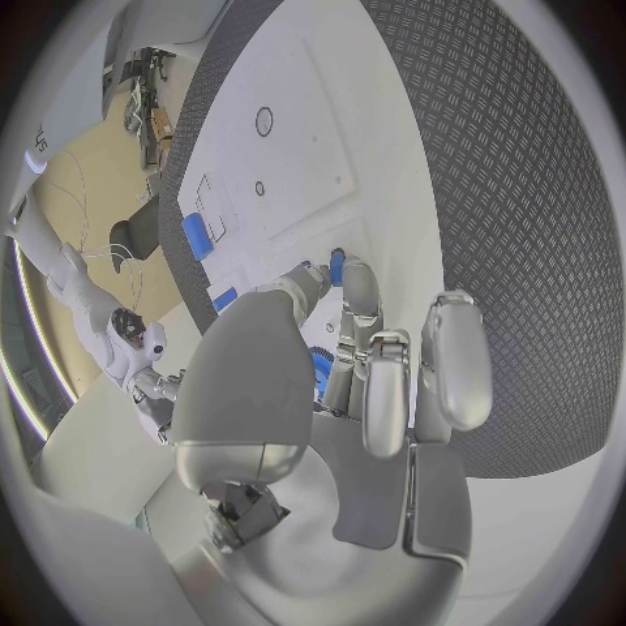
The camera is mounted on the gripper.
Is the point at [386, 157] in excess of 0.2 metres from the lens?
No
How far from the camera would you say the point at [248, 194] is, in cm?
16.8
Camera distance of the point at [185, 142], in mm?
196
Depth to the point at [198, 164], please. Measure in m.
0.195
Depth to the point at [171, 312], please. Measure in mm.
1134
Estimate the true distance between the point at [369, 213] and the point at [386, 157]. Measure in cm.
3.5
